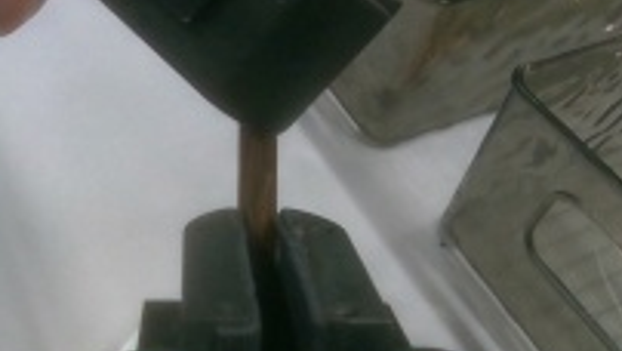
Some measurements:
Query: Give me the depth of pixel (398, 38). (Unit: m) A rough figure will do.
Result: Roughly 0.26 meters.
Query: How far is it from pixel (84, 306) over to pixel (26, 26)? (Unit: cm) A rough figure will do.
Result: Roughly 16 centimeters.
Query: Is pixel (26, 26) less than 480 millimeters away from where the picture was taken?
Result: Yes.
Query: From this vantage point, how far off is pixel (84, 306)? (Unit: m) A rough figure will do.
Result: Roughly 0.23 meters.
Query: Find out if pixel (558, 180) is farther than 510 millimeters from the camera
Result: No.
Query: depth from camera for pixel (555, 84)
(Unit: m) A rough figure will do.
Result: Roughly 0.24 meters.
